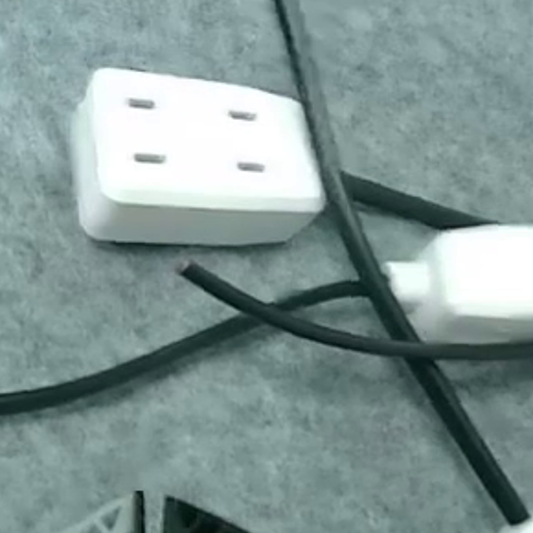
Query: What's the biggest dimension of the two-outlet block at pixel (199, 160)?
Result: At full length, the two-outlet block at pixel (199, 160) measures close to 5.0 cm.
Query: What distance separates the two-outlet block at pixel (199, 160) from the camera?
Result: From where the picture was taken, the two-outlet block at pixel (199, 160) is about 16.0 cm away.
Query: In this image, is the two-outlet block at pixel (199, 160) narrower than 2 cm? Yes or no?
Result: No.
